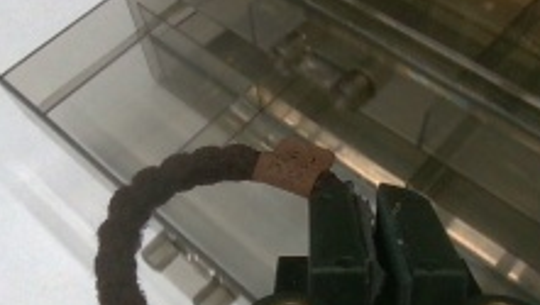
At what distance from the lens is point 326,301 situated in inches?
2.99

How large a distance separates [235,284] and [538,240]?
0.298 feet

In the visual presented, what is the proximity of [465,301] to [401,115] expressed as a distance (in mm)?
96

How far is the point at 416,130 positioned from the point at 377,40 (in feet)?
0.099

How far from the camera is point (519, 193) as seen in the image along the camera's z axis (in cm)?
14.3

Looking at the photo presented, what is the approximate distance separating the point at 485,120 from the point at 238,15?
9.6cm

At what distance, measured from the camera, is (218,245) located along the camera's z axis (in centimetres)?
22.9

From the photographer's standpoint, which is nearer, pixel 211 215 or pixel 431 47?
pixel 431 47

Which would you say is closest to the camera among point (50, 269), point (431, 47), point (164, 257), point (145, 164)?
point (431, 47)

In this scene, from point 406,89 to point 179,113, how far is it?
14.9 centimetres

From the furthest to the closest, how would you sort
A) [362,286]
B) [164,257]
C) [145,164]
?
[145,164], [164,257], [362,286]

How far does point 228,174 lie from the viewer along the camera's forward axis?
0.330 feet

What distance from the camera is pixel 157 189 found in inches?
3.83

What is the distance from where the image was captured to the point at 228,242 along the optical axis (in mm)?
229

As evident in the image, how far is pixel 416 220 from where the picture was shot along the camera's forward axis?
0.288 feet

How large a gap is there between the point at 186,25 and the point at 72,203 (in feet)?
0.319

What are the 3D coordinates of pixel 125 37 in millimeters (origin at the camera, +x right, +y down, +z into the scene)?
(-62, -50, 244)

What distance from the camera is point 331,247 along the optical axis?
0.081 metres

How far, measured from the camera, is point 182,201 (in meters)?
0.244

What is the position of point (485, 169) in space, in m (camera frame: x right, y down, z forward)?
(0.062, 0.005, 0.148)

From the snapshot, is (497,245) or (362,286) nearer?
(362,286)

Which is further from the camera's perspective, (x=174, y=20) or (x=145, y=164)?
(x=145, y=164)

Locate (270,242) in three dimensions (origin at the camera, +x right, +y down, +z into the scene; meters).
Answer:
(0.000, 0.039, 0.228)
